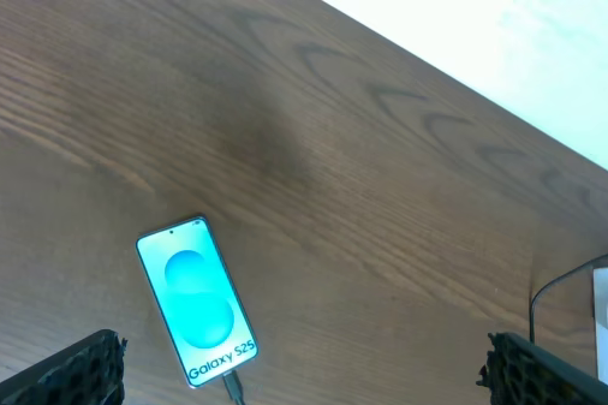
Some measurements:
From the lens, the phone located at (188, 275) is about 36.5 cm away.
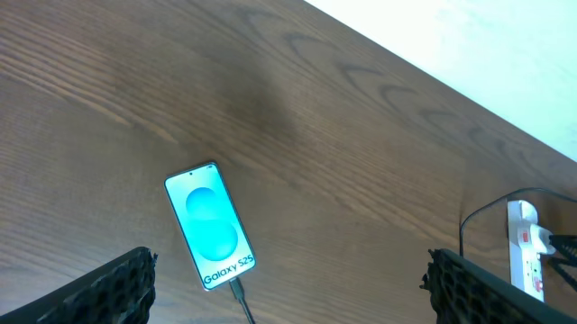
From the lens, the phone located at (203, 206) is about 36.5 cm away.
